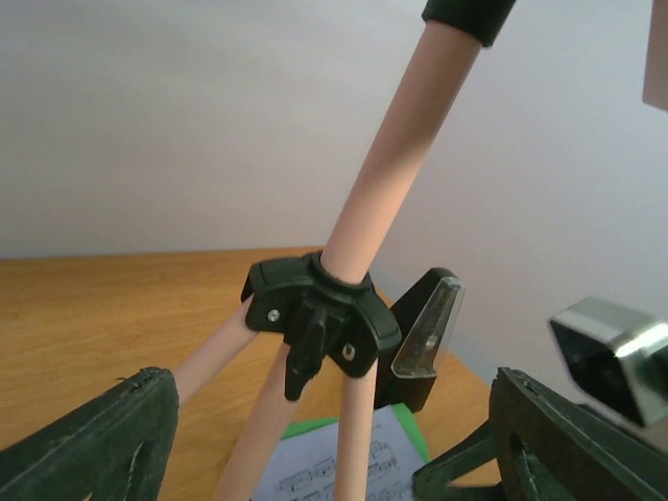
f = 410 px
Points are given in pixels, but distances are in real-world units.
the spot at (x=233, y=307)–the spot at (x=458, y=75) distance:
21 in
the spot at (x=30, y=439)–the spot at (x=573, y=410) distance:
3 in
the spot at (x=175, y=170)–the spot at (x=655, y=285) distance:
28 in
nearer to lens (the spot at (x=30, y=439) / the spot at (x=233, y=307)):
the spot at (x=30, y=439)
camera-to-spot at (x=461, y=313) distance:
31 in
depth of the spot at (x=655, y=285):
23 in
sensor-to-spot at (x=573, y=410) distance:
3 in
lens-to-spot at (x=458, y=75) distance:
5 in
